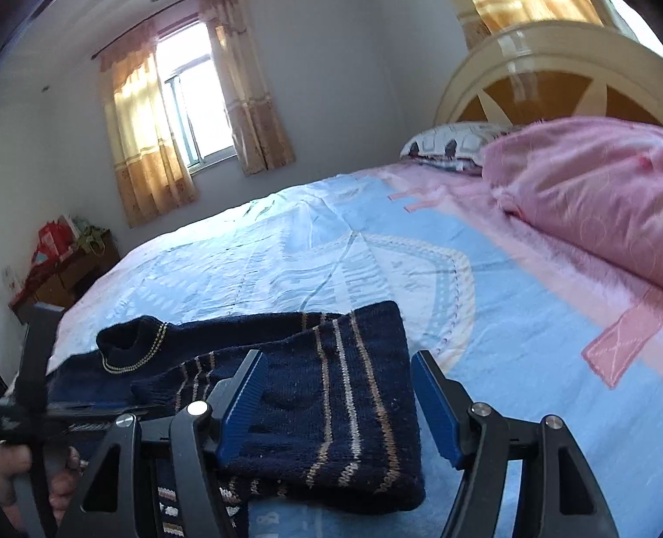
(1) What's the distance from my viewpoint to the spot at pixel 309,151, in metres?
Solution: Roughly 1.912 metres
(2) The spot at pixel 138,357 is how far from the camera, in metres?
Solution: Roughly 0.272 metres
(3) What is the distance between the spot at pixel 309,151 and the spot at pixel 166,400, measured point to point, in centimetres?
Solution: Roughly 199.0 centimetres
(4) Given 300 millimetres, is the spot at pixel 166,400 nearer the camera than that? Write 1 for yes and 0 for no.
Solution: 1
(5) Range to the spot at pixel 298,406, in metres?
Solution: Roughly 0.173 metres
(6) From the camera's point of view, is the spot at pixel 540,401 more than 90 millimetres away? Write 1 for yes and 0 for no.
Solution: 1
